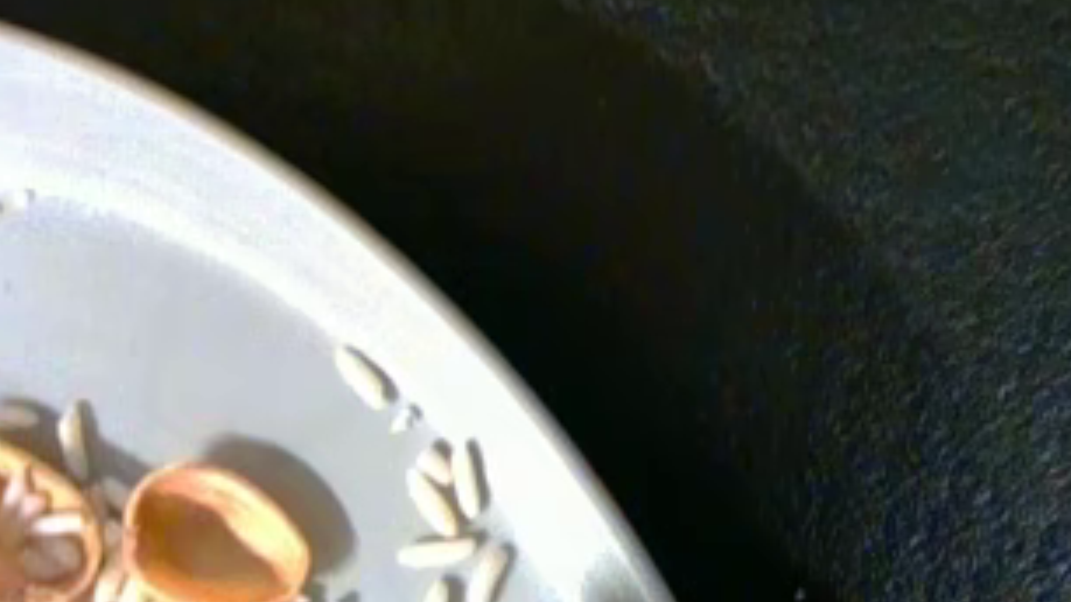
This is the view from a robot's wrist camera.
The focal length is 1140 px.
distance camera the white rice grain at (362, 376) 101 mm.
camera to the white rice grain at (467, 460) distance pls 99 mm.
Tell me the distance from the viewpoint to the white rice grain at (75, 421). 107 mm.
